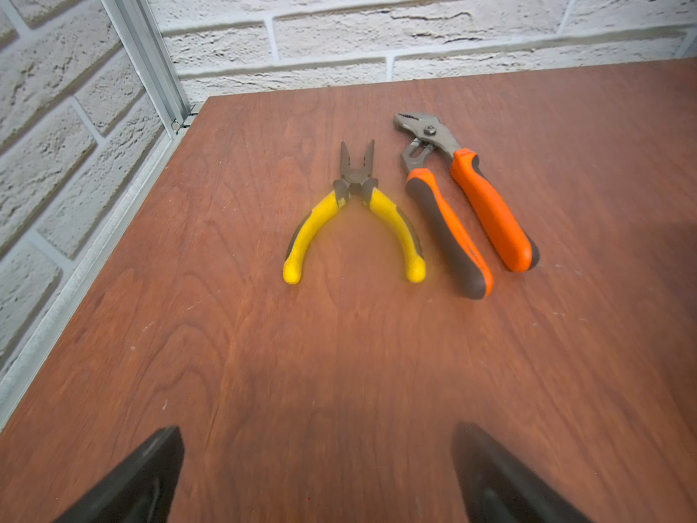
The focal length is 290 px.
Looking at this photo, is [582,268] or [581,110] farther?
[581,110]

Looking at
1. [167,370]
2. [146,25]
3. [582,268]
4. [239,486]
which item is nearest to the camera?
[239,486]

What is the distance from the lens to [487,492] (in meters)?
0.083

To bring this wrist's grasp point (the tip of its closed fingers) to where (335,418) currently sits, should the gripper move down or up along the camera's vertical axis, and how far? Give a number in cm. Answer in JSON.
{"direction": "down", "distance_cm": 2.5}

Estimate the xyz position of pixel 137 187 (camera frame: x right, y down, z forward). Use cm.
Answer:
(-27.7, -9.1, 36.0)

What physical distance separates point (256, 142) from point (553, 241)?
0.284 m

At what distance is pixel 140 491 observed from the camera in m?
0.064

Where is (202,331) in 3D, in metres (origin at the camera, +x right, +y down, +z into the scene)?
(-0.097, 0.043, 0.185)

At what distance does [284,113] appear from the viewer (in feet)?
1.155

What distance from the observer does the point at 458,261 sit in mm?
183

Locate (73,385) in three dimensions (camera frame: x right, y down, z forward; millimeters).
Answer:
(-174, 73, 167)

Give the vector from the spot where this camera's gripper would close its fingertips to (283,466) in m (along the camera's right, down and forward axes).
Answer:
(-0.023, 0.042, 0.045)

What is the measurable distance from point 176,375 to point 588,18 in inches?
20.11

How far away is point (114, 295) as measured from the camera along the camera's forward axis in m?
0.206

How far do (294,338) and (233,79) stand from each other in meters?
0.368

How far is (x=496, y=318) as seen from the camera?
0.599 ft

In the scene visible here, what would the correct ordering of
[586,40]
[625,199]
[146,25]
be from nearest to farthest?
1. [625,199]
2. [146,25]
3. [586,40]

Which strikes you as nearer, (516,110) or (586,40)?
(516,110)

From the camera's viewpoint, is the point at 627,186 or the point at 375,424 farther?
the point at 627,186

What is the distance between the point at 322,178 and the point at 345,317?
137 millimetres

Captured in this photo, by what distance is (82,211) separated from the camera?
28.4 centimetres

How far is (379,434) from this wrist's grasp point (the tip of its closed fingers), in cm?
6.5

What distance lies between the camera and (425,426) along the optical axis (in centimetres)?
14.9

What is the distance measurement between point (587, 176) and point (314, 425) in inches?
10.66

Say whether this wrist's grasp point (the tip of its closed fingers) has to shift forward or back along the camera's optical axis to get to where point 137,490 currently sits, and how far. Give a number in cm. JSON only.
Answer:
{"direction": "back", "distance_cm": 3.1}

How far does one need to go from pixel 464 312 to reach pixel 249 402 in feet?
0.443

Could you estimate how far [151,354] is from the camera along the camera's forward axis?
17.7 centimetres
